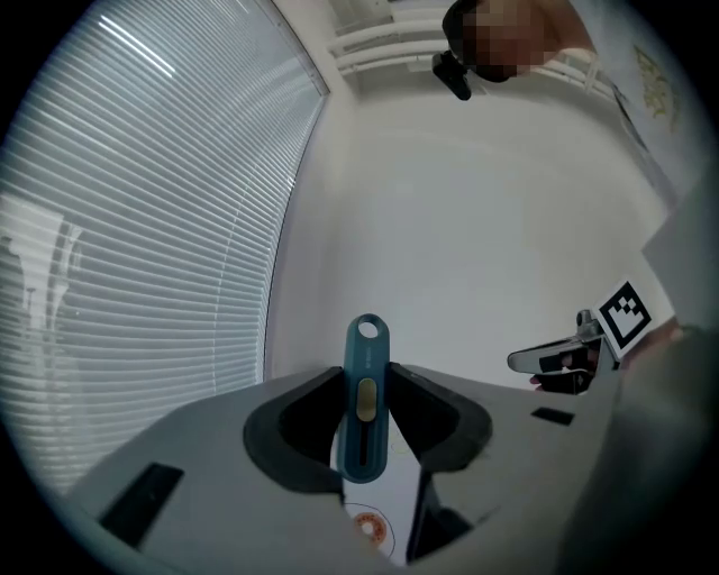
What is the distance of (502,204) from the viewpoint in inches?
22.34

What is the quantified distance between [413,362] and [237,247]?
699 mm

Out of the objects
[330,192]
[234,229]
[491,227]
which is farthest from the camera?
[330,192]

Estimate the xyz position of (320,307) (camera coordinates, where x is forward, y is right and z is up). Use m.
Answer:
(0.741, -0.178, -0.093)

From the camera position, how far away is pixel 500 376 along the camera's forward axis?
18.86 inches

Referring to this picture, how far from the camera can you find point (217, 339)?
35.4 centimetres

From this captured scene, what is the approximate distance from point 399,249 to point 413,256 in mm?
67

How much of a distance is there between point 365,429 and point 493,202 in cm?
88.5

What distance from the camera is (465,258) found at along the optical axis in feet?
1.951

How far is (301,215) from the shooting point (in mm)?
604

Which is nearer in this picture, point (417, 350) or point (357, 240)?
point (417, 350)

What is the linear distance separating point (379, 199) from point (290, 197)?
0.409 meters

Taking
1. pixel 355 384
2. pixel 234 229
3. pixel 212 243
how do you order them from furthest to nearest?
pixel 234 229
pixel 212 243
pixel 355 384

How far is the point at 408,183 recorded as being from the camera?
2.368 ft

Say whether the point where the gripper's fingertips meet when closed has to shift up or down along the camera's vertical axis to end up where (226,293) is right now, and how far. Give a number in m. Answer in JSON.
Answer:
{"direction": "up", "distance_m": 0.034}

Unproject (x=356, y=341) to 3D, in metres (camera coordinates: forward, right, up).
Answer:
(0.099, -0.002, -0.034)

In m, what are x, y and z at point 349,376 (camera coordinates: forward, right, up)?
(0.091, -0.006, -0.052)

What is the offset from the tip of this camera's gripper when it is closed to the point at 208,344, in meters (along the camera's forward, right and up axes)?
(0.220, -0.391, -0.092)

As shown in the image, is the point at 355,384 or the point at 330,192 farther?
the point at 330,192

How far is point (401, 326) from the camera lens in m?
0.633

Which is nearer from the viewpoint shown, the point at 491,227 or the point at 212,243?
the point at 212,243

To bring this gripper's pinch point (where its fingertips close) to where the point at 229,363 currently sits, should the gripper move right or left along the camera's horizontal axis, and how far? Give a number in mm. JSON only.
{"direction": "left", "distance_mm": 372}

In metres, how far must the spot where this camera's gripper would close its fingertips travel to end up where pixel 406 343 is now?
0.558

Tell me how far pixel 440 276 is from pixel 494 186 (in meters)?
0.515

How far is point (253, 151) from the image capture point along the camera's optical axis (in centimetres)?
39.5

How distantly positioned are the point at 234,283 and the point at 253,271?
0.239 feet

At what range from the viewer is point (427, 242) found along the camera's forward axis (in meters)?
0.653
